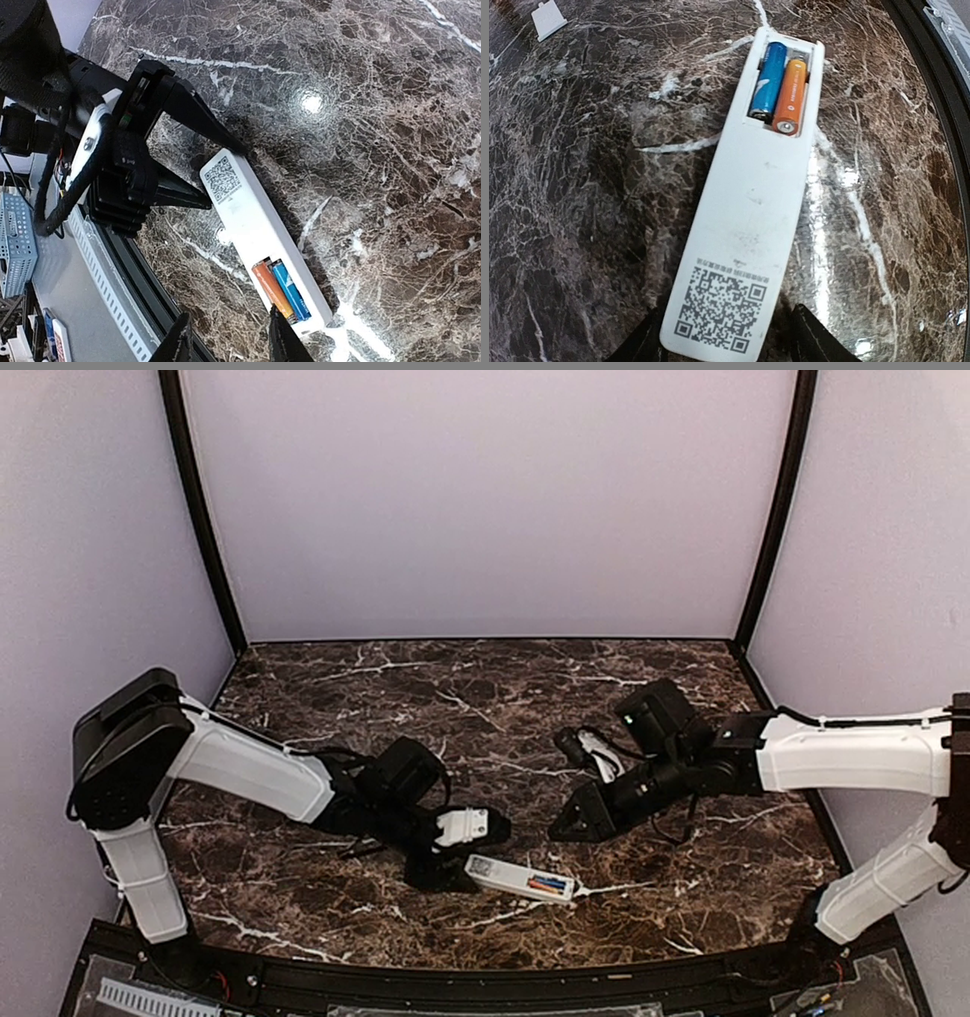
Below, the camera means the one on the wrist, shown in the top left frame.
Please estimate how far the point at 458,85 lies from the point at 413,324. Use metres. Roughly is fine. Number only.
0.16
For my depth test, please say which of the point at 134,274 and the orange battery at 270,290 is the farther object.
point at 134,274
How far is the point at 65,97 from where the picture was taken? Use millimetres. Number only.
152
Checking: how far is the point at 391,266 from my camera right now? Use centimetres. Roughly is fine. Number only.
15
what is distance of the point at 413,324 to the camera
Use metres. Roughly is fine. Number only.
0.14
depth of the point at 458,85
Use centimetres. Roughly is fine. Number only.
13
